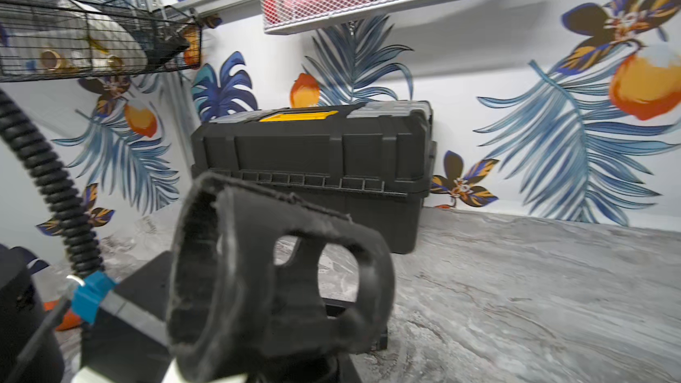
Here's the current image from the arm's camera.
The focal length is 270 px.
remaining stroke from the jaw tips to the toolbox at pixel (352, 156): 12.0 inches.
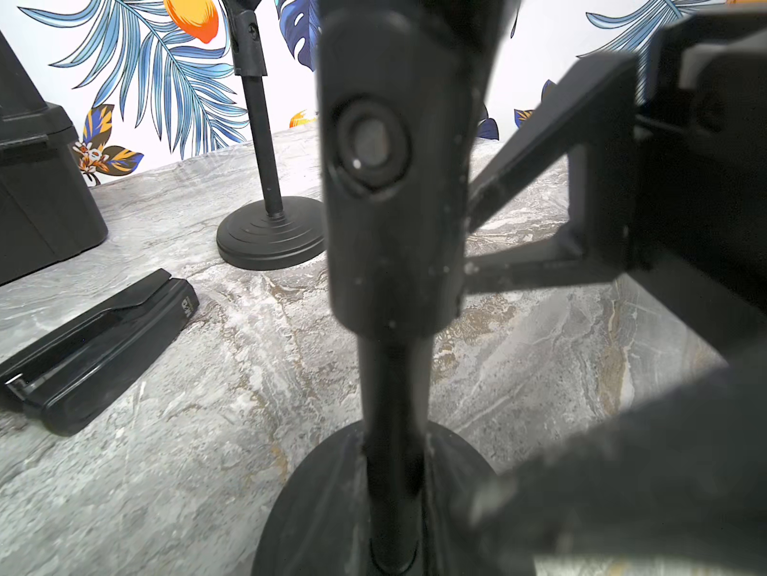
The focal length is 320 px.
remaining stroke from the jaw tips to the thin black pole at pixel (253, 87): 9.1 inches.
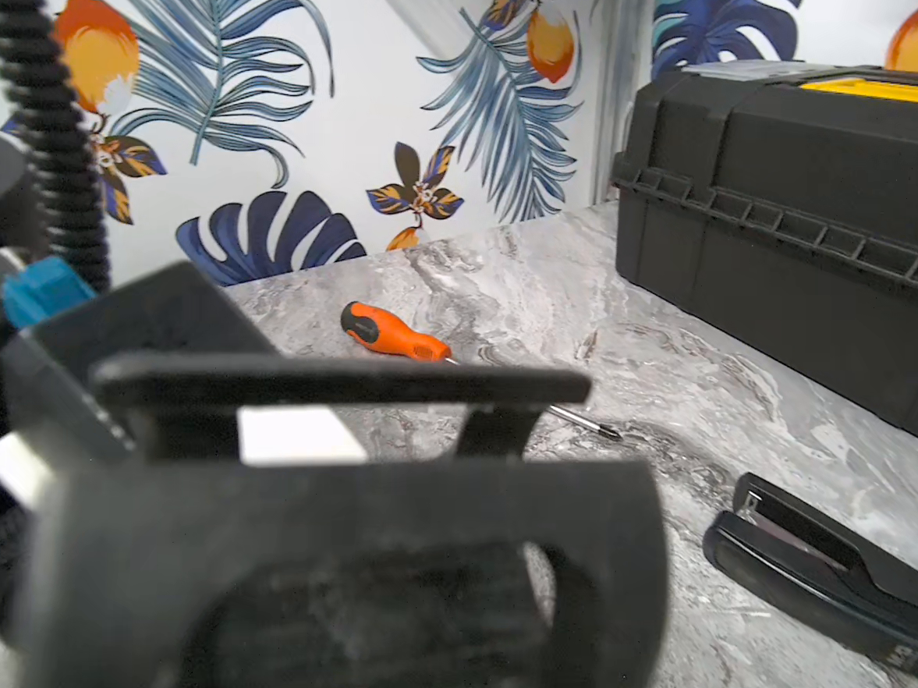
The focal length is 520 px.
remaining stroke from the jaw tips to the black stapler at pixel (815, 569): 4.8 inches.
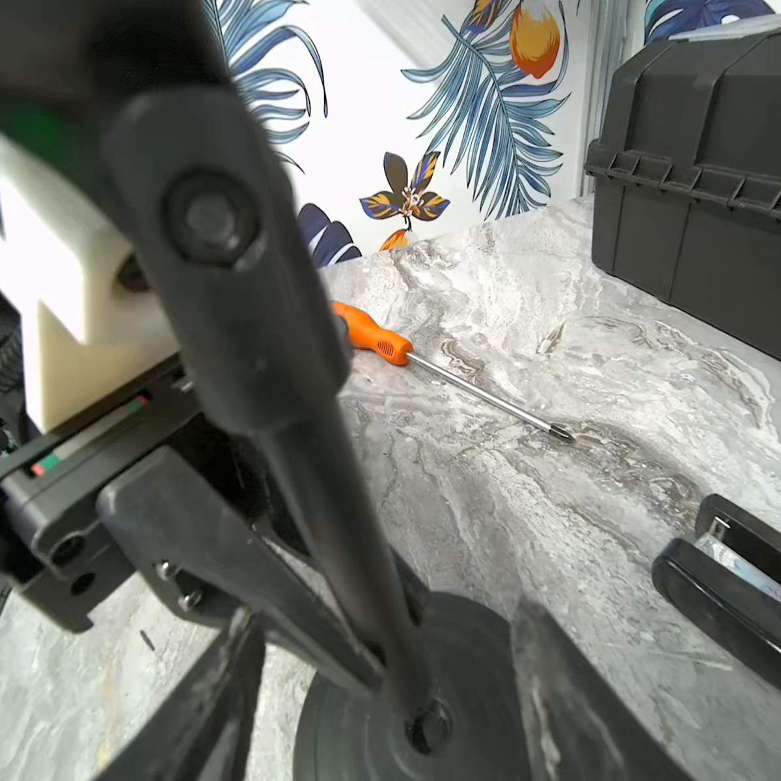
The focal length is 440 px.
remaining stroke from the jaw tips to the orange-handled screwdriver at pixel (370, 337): 12.1 inches.
